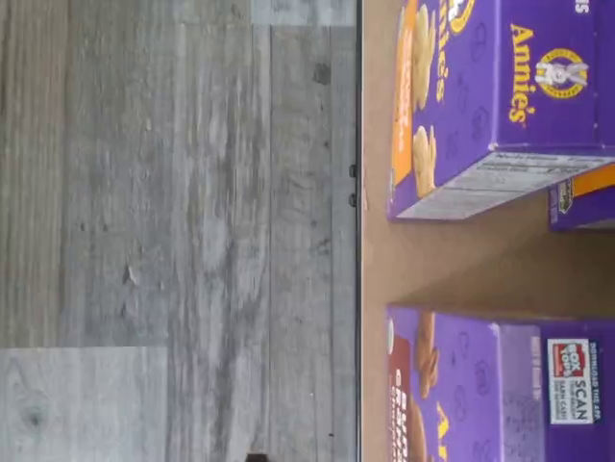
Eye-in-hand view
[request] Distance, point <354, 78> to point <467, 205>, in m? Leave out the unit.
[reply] 0.199
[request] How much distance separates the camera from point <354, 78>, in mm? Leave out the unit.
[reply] 457
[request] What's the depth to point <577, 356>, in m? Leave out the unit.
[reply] 0.174
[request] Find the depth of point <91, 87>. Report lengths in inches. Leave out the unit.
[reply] 17.6
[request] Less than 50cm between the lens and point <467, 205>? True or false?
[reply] true
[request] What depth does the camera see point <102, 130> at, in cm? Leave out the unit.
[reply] 44.5
